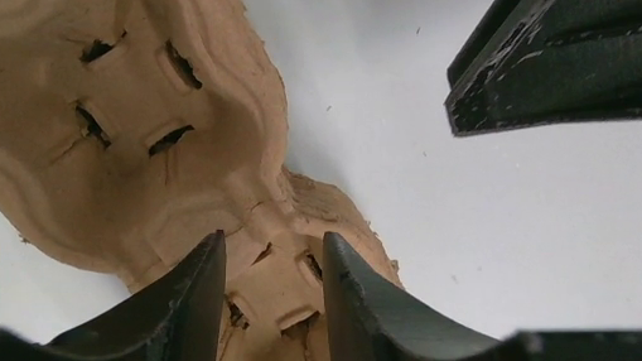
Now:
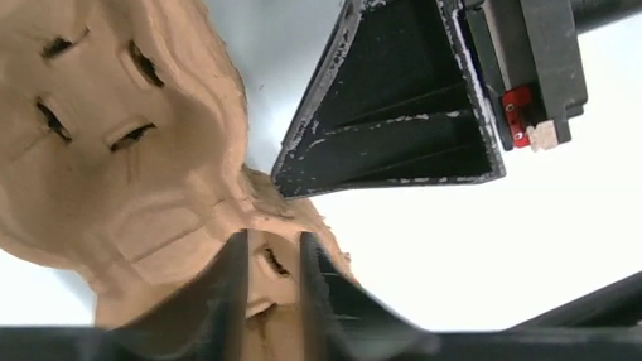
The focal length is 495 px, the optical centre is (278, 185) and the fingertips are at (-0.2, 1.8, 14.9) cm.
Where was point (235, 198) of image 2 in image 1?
[275, 200]
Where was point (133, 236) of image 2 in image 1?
[170, 239]
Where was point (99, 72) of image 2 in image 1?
[137, 74]
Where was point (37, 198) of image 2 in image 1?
[76, 201]
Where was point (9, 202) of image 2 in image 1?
[49, 205]
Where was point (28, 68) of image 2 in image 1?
[68, 72]
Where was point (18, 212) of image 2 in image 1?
[57, 215]
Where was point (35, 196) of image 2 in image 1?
[75, 199]
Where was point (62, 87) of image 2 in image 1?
[101, 91]
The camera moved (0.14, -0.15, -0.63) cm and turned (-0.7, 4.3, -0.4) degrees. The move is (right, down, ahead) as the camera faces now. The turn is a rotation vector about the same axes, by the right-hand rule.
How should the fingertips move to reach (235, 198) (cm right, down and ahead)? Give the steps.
Same point in image 1: (275, 200)
Lens distortion: small
With the camera's turn undone = (275, 200) rotated by (0.7, -4.3, 0.4) degrees = (238, 194)
Parallax in y = 194 − 198 = -4 px, too small to triangulate
Estimated depth ≈ 18.5 cm
Right of the camera = (x − centre x) × depth ÷ focal length = (235 − 278) × 18.5 ÷ 495 = -1.6 cm
Down from the camera = (y − centre y) × depth ÷ focal length = (198 − 185) × 18.5 ÷ 495 = 0.5 cm
From the fingertips = (right, down, depth) − fingertips = (-1.6, 0.5, 18.5) − (-0.2, 1.8, 14.9) = (-1.4, -1.3, 3.6) cm
Would closing now pinch that exact spot? no
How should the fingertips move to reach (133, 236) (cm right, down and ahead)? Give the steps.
Same point in image 1: (170, 239)
Lens distortion: small
With the camera's turn undone = (170, 239) rotated by (0.7, -4.3, 0.4) degrees = (130, 233)
Parallax in x = 130 − 133 = -3 px, too small to triangulate
Estimated depth ≈ 17.9 cm
Right of the camera = (x − centre x) × depth ÷ focal length = (133 − 278) × 17.9 ÷ 495 = -5.2 cm
Down from the camera = (y − centre y) × depth ÷ focal length = (236 − 185) × 17.9 ÷ 495 = 1.8 cm
From the fingertips = (right, down, depth) − fingertips = (-5.2, 1.8, 17.9) − (-0.2, 1.8, 14.9) = (-5.0, 0.0, 3.0) cm
Would closing now pinch that exact spot? no
